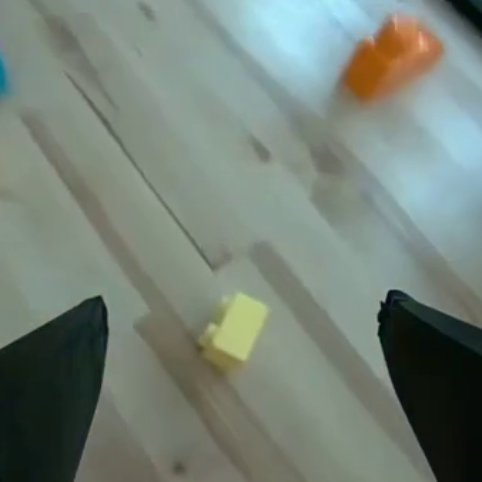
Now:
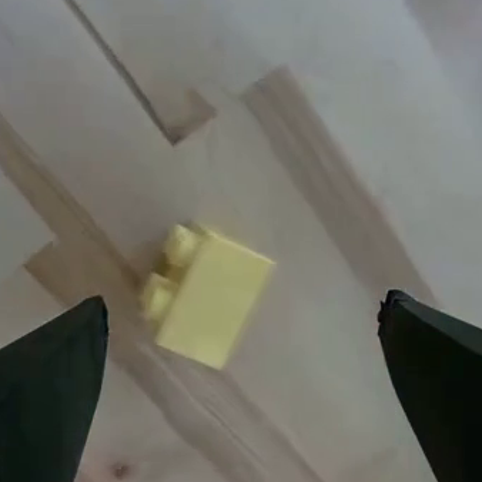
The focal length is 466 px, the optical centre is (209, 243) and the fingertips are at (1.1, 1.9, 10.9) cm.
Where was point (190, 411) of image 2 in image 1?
[224, 429]
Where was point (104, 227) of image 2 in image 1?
[178, 311]
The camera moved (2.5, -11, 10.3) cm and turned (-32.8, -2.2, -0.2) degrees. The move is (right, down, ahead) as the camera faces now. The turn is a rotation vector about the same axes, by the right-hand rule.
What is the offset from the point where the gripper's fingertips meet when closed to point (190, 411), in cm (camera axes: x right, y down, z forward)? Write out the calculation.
Same point in image 1: (224, 429)
Lens distortion: small
Without the rotation = (224, 429) rotated by (32.8, 2.2, 0.2) degrees = (241, 152)
Shift in y = 152 - 411 = -259 px
Pixels from centre = 152 - 243 = -91 px
Depth = (focal length * move down - pixels from centre * move ahead) / shift = (466 * (-11) - (-91) * 10.3) / (-259) = (-5126 - (-937.3)) / (-259) = -4188.7 / (-259) = 16.2 cm
Right of the camera = (x - centre x) * depth / focal length = (190 - 209) * 16.2 / 466 = -0.7 cm
Down from the camera = (y - centre y) * depth / focal length = (411 - 243) * 16.2 / 466 = 5.8 cm
From the fingertips = (right, down, depth) - fingertips = (-0.7, 5.8, 16.2) - (1.1, 1.9, 10.9) = (-1.8, 3.9, 5.3) cm
Would the fingertips close on that exact spot? no
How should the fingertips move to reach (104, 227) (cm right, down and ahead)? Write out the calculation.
Same point in image 1: (178, 311)
Lens distortion: small
Without the rotation = (178, 311) rotated by (32.8, 2.2, 0.2) degrees = (195, 31)
Shift in y = 31 - 227 = -196 px
Pixels from centre = 31 - 243 = -212 px
Depth = (focal length * move down - pixels from centre * move ahead) / shift = (466 * (-11) - (-212) * 10.3) / (-196) = (-5126 - (-2183.6)) / (-196) = -2942.4 / (-196) = 15.0 cm
Right of the camera = (x - centre x) * depth / focal length = (104 - 209) * 15.0 / 466 = -3.4 cm
Down from the camera = (y - centre y) * depth / focal length = (227 - 243) * 15.0 / 466 = -0.5 cm
From the fingertips = (right, down, depth) - fingertips = (-3.4, -0.5, 15.0) - (1.1, 1.9, 10.9) = (-4.5, -2.4, 4.1) cm
Would the fingertips close on that exact spot? no
